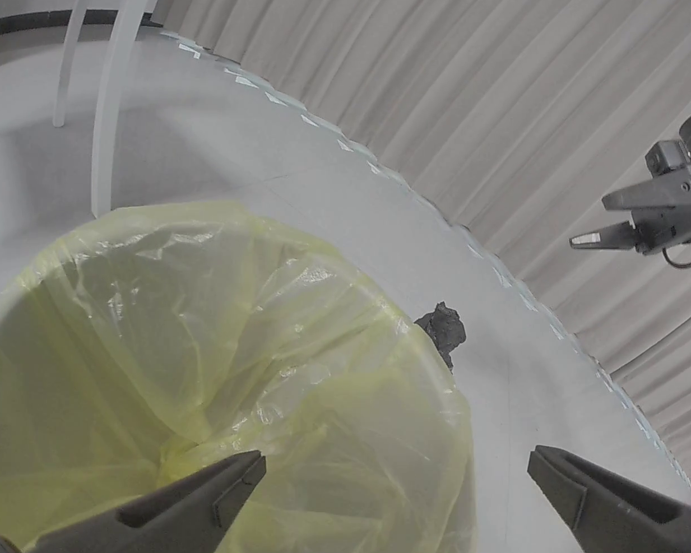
Next: the spot at (129,287) or the spot at (223,276), which is closer to the camera? Answer: It's the spot at (129,287).
How far does the spot at (391,101) lie from the point of view of this shot? (Unit: millimeters) Answer: Close to 1144 mm.
When you look at this photo, can you tell me which of the two, the spot at (213,256) or the spot at (473,105), is positioned farther away from the camera that took it? Answer: The spot at (473,105) is further away.
The spot at (196,303) is how far from the spot at (223,276)? (Unit: millimeters) Answer: That's roughly 21 mm.
Measure the straight-line distance from the spot at (213,256) to the spot at (438,386). (Unit: millimeters) Answer: About 149 mm.
Estimate the distance between the camera and the spot at (196,303). (Unit: millimeters) Answer: Estimated at 155 mm.
dist the spot at (129,287) to the spot at (473,105)? (Unit: millimeters) Answer: My estimate is 1242 mm.
